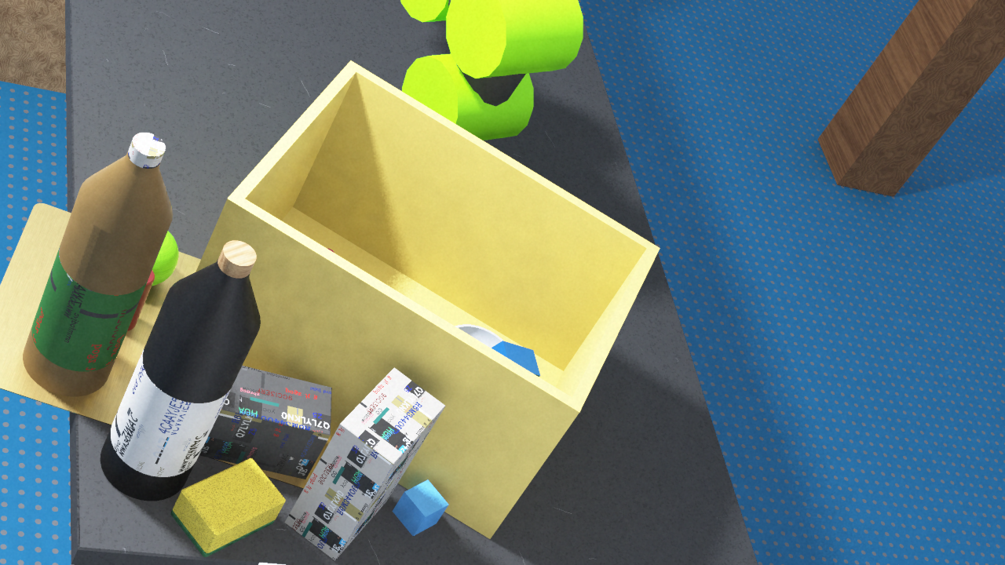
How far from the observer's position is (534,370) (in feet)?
6.228

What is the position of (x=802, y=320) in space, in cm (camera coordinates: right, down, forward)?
(67.9, 8.6, 386.7)

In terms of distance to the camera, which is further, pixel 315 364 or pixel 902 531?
pixel 902 531

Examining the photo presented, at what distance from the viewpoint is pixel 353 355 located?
1.716 meters

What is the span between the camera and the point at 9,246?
3046 mm

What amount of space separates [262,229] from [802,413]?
7.194 feet

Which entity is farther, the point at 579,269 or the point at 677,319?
the point at 677,319

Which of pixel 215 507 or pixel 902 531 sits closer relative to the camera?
pixel 215 507

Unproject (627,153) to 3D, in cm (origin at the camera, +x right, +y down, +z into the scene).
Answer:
(29.6, -30.5, 403.0)

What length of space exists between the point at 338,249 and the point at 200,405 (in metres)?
0.473

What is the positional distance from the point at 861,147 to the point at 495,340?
2472 mm

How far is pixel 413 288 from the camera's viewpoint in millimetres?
2006

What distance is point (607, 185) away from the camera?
2308 millimetres

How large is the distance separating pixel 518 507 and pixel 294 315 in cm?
33.7

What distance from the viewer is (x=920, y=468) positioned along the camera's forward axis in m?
3.682

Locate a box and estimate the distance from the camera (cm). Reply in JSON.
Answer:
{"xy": [363, 463], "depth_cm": 160.7}

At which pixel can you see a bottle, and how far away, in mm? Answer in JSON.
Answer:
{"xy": [183, 377], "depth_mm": 1528}

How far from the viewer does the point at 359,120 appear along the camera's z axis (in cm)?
191.2

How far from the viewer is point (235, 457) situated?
171.8cm
